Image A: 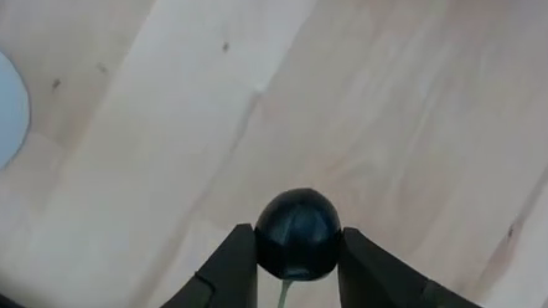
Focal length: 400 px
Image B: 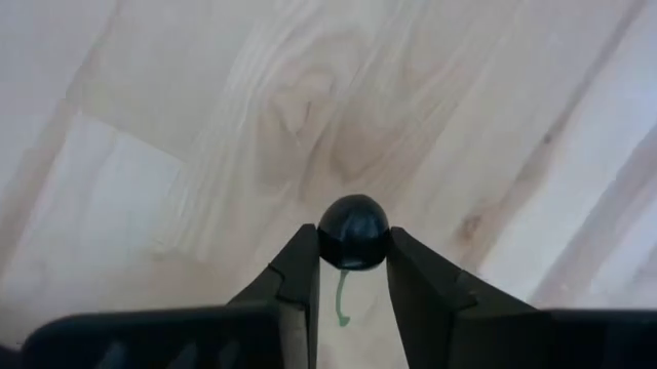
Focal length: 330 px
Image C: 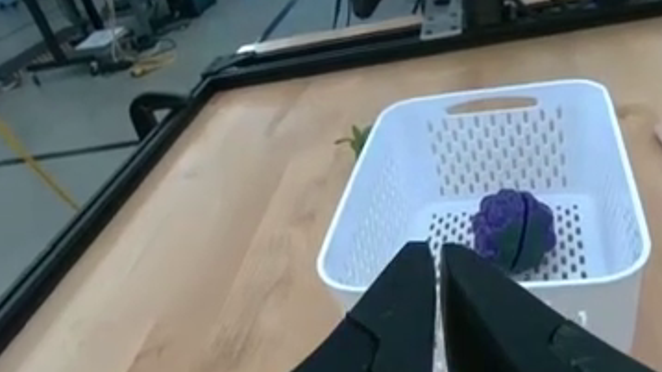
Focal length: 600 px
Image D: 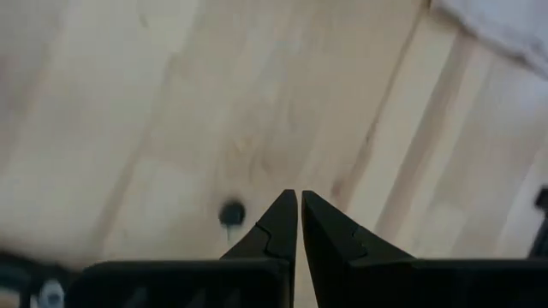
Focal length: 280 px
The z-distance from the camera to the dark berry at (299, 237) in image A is nine centimetres.
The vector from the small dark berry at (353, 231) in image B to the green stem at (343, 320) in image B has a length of nine centimetres.
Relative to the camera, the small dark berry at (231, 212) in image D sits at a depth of twenty-five centimetres.
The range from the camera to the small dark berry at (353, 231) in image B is nine centimetres.
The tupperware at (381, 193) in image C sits thirty-seven centimetres from the camera.
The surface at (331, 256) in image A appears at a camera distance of nine centimetres.
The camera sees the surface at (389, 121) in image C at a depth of forty centimetres.
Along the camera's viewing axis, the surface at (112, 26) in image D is twenty-three centimetres out.
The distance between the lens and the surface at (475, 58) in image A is twenty-six centimetres.
